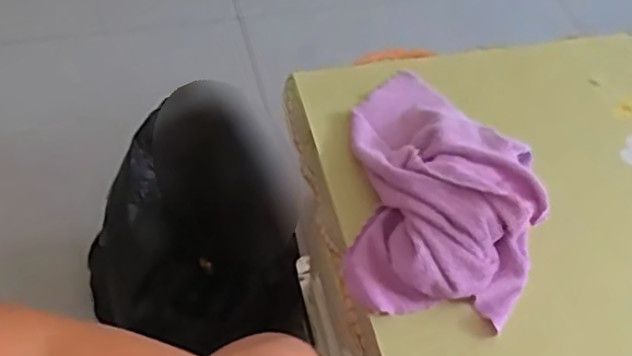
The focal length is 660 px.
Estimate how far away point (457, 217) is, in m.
0.561
